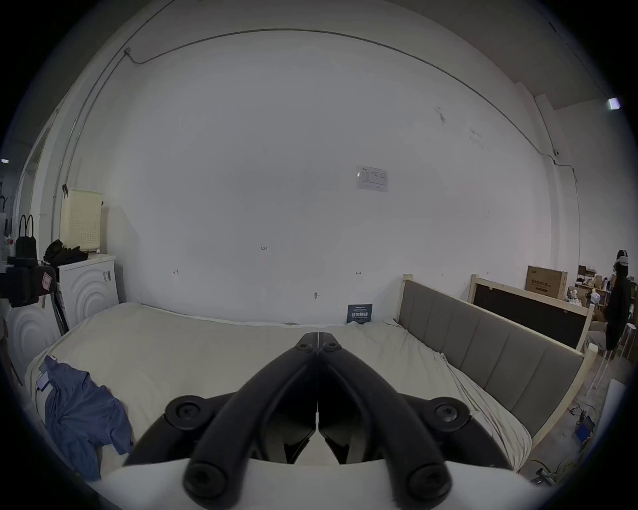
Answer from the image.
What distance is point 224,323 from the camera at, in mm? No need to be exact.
992
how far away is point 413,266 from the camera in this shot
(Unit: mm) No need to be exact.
1273
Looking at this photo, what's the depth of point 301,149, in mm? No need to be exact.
1095
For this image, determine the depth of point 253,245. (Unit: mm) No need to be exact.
1116
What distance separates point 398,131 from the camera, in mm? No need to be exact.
1167
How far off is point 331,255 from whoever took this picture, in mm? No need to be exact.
1186
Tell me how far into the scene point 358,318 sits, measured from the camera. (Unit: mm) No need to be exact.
1245
